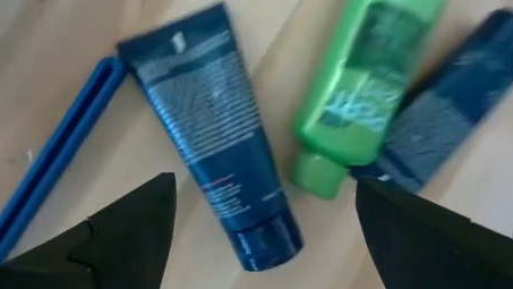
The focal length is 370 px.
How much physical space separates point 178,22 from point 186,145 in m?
0.047

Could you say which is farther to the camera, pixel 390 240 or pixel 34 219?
pixel 34 219

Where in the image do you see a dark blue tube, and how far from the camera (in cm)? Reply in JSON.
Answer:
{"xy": [213, 133], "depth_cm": 13.6}

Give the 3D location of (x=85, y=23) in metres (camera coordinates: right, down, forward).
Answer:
(-0.064, -0.046, 0.132)

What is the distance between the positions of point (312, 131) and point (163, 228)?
0.244ft

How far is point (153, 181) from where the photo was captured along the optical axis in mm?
98

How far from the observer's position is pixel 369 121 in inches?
5.86

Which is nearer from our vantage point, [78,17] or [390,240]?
[390,240]

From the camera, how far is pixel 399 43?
0.147 meters

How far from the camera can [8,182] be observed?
0.134m

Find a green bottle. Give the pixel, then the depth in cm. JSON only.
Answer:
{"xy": [366, 88], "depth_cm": 14.6}

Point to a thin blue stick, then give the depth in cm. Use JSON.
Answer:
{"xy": [54, 163], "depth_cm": 13.1}

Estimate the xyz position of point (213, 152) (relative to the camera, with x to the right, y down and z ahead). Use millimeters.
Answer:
(-16, 3, 136)

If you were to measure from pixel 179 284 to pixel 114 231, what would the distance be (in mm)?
107

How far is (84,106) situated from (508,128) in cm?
22.0

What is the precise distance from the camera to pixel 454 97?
6.66 inches

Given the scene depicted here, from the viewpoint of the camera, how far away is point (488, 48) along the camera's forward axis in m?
0.167

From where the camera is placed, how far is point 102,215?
0.076 m

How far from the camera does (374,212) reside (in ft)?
0.323
